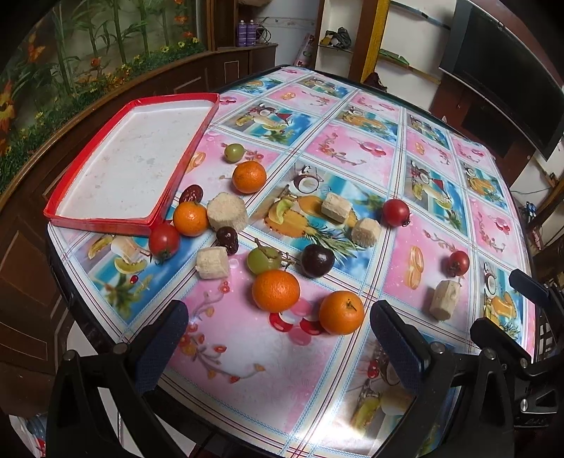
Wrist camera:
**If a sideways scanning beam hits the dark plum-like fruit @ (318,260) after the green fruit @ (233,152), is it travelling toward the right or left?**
right

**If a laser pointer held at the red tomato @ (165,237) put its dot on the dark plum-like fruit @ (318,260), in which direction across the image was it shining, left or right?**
right

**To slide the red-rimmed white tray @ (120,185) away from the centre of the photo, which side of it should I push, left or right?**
right

